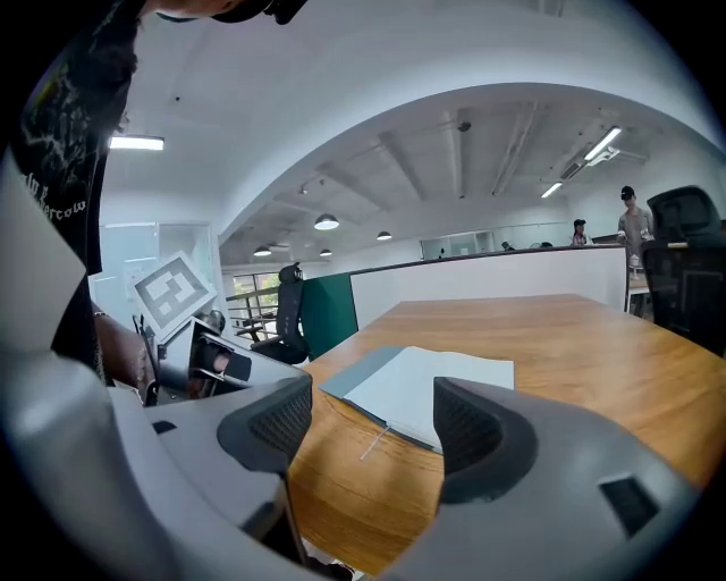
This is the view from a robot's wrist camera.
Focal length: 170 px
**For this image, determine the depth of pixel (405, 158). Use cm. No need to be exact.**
352 cm

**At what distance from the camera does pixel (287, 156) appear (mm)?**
1480 mm

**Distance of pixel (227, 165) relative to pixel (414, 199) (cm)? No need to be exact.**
584 cm

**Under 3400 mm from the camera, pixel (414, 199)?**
nope

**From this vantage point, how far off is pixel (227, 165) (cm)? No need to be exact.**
194 cm

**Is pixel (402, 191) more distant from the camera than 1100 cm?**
nope

